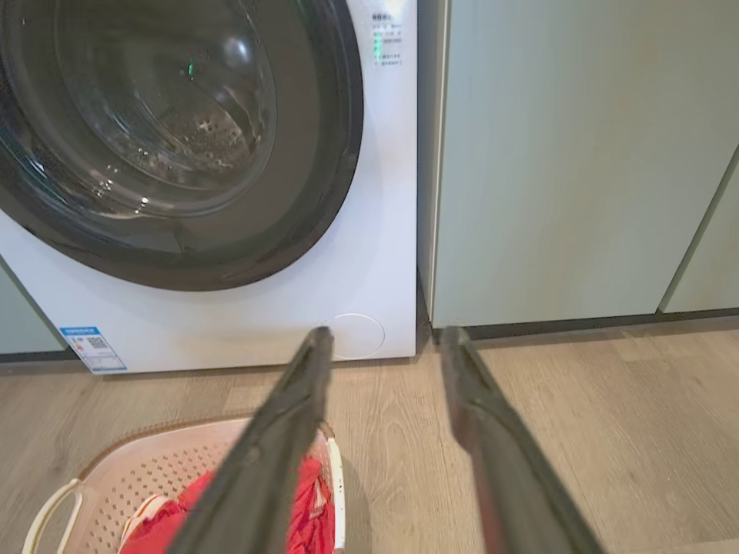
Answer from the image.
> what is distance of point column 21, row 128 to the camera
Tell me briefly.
About 438 millimetres from the camera.
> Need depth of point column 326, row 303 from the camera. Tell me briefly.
That's 600 millimetres.
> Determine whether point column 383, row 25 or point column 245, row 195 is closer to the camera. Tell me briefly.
Closer: point column 383, row 25
